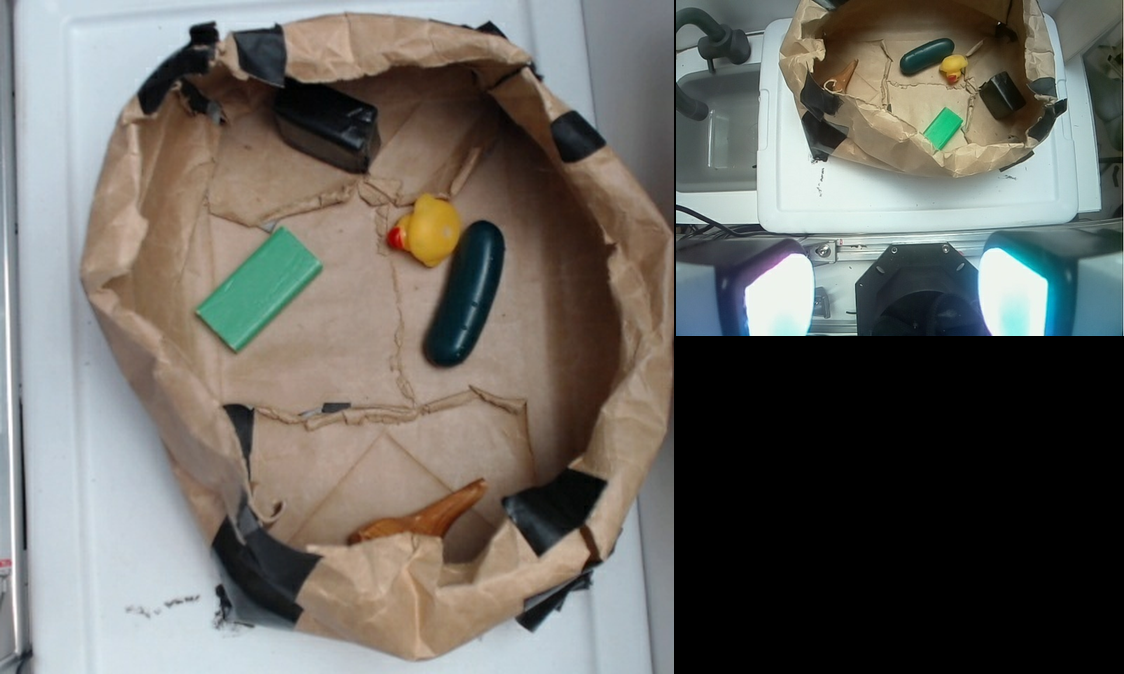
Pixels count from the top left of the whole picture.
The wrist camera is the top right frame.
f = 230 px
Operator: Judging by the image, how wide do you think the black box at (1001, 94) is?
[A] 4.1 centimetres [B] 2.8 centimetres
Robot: A
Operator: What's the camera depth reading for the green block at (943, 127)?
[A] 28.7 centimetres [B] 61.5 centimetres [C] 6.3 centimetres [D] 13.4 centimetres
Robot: A
